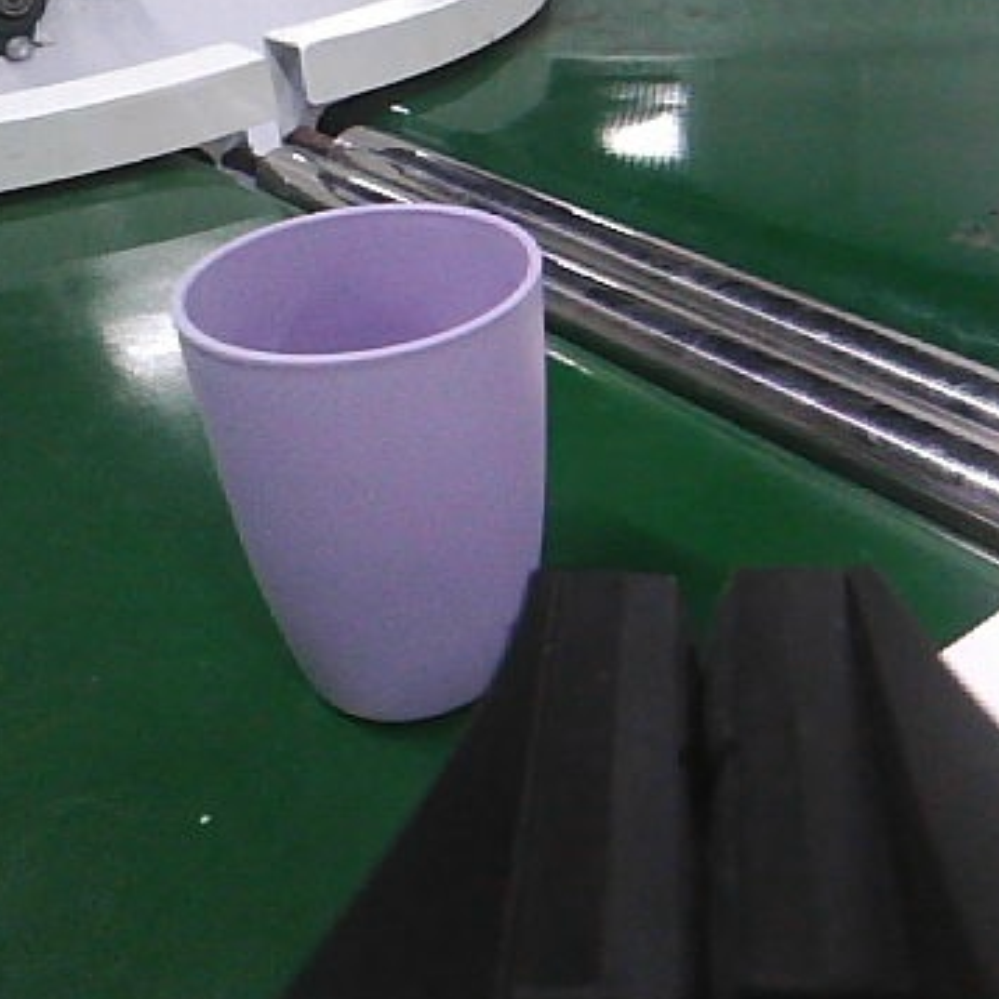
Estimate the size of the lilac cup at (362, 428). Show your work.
Real span ≈ 11.8 cm
Endpoints: (355, 208), (372, 721)
Span in pixels = √((372 - 355)² + (721 - 208)²) = 513 px
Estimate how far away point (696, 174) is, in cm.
61.0
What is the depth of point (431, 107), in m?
0.710
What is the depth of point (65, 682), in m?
0.334
